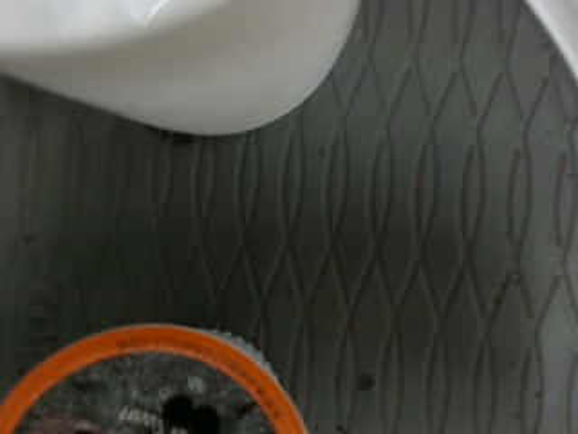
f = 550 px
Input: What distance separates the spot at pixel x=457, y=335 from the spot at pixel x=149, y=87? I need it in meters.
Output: It comes to 0.085 meters.
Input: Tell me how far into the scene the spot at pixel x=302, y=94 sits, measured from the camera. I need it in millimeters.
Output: I'd estimate 124 millimeters.
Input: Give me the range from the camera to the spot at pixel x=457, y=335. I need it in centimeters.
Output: Estimated at 12.2 centimeters.
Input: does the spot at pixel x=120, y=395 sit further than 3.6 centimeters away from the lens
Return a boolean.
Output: True
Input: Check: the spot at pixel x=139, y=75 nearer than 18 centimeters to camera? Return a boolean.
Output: True
